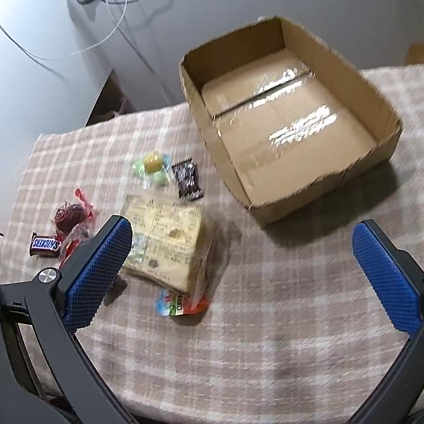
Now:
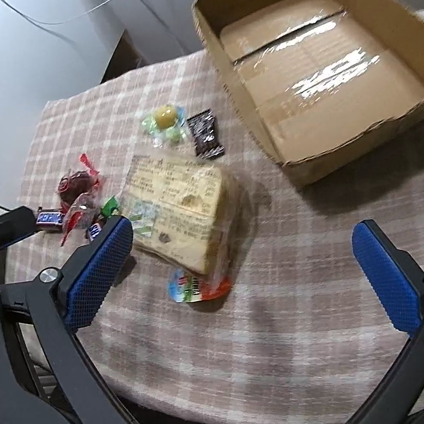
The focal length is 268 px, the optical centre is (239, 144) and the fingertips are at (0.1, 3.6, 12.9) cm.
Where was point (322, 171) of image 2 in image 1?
[281, 212]
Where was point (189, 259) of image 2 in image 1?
[175, 280]
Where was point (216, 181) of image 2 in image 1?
[196, 218]
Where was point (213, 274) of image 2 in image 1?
[194, 293]
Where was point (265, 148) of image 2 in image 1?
[235, 194]
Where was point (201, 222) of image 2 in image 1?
[184, 250]
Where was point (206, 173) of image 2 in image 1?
[189, 212]
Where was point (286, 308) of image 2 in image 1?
[254, 321]
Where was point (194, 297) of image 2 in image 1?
[178, 312]
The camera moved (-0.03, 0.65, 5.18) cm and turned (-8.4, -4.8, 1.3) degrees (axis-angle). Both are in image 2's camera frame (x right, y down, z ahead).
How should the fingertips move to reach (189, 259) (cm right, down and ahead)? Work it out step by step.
Match in image 1: (175, 280)
Lens distortion: too large to triangulate
Depth ≈ 17.5 cm
Right of the camera ≈ -3.6 cm
Down from the camera ≈ 8.1 cm
Offset = (right, down, depth) - fingertips = (-3.6, 8.1, 17.5) - (0.1, 3.6, 12.9) = (-3.7, 4.5, 4.6) cm
Between the fingers? no
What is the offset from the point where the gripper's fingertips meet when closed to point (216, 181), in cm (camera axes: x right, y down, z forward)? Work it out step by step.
Match in image 1: (196, 218)
Lens distortion: small
Corrected for the turn = (196, 218) rotated by (8.4, 4.8, -1.3) degrees = (221, 177)
Parallax in x = 221 - 216 = 5 px, too small to triangulate
Depth ≈ 19.3 cm
Right of the camera = (x - centre x) · depth / focal length = (216 - 239) · 19.3 / 268 = -1.7 cm
Down from the camera = (y - centre y) · depth / focal length = (181 - 144) · 19.3 / 268 = 2.7 cm
Offset = (right, down, depth) - fingertips = (-1.7, 2.7, 19.3) - (0.1, 3.6, 12.9) = (-1.8, -0.9, 6.4) cm
Between the fingers? no
